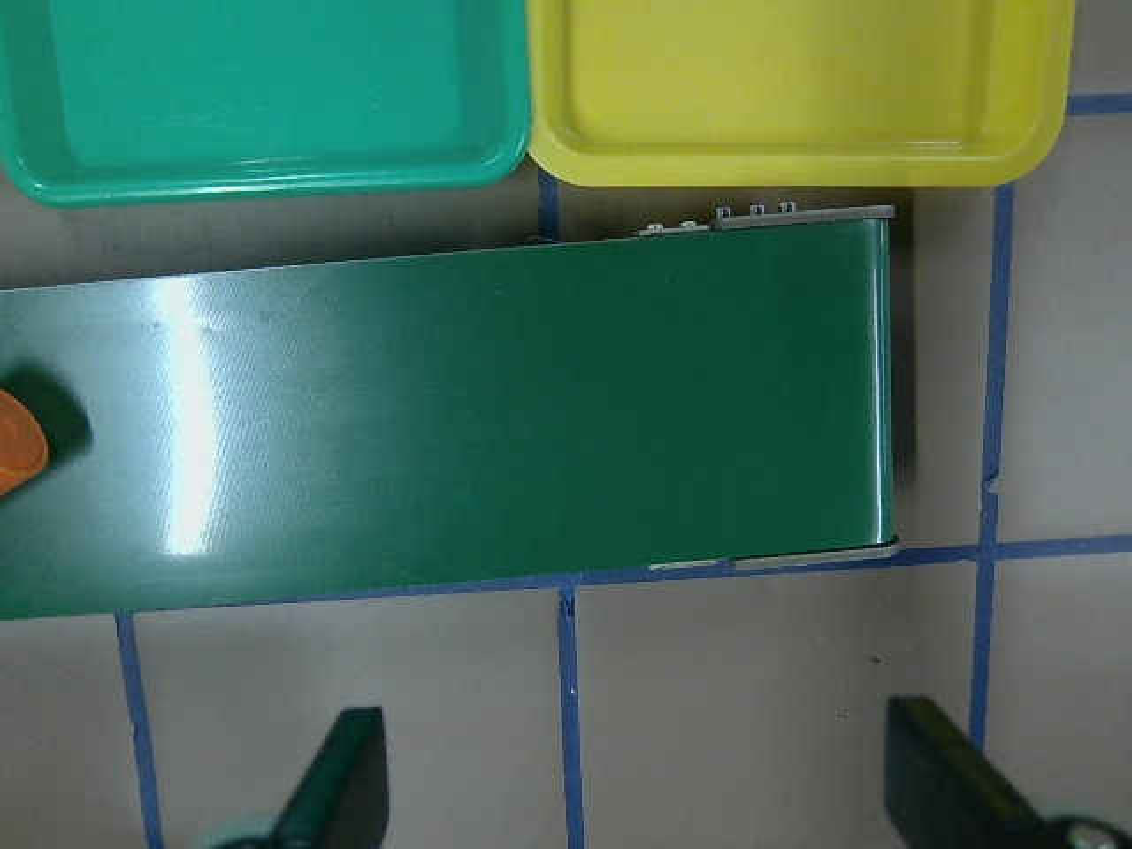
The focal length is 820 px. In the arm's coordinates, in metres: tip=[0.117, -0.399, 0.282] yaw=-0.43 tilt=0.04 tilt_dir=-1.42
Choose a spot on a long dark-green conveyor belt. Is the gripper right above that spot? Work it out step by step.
Long dark-green conveyor belt: at (305, 432)
Spot straight below the gripper: (587, 492)
Gap right in the picture: about -0.126 m
Gap up in the picture: about 0.031 m
Picture right, in the arm's axes = (cos(yaw), sin(yaw)) = (cos(-0.43), sin(-0.43)) = (0.909, -0.417)
Picture up, in the arm's axes = (-sin(yaw), cos(yaw)) = (0.417, 0.909)
Move = gap right * picture right + gap up * picture up = -0.126 * (0.909, -0.417) + 0.031 * (0.417, 0.909) = (-0.102, 0.081) m
Goal = tip + move = (0.117, -0.399) + (-0.102, 0.081) = (0.015, -0.318) m
Length of the move = sqrt((-0.102)^2 + 0.081^2) = 0.130 m
Lined up (within 0.02 m)? 0.130 >= 0.02, so no
